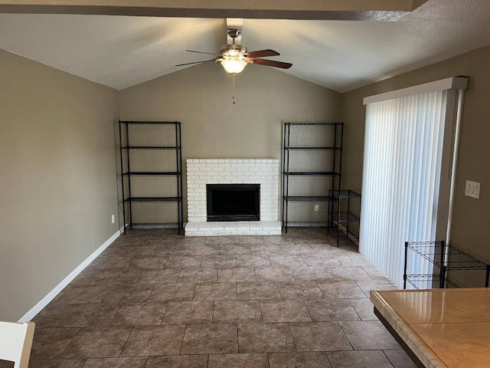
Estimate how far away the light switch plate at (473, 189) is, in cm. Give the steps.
Edge pixels: (472, 181), (472, 197)
True size ~ 12.4 cm
Apparent size = 197 - 181 = 16 px
Focal length ~ 340 px
Depth = focal length * true size / apparent size = 340 * 12.4 / 16 = 263.5 cm
